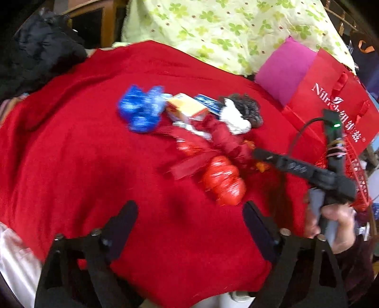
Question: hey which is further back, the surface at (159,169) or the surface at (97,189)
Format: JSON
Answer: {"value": "surface at (159,169)"}

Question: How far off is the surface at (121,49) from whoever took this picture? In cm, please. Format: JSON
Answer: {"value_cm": 40.8}

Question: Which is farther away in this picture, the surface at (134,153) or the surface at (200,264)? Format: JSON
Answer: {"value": "surface at (134,153)"}

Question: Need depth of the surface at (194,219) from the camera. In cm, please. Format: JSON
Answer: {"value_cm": 19.3}

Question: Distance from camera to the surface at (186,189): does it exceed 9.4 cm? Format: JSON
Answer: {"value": true}

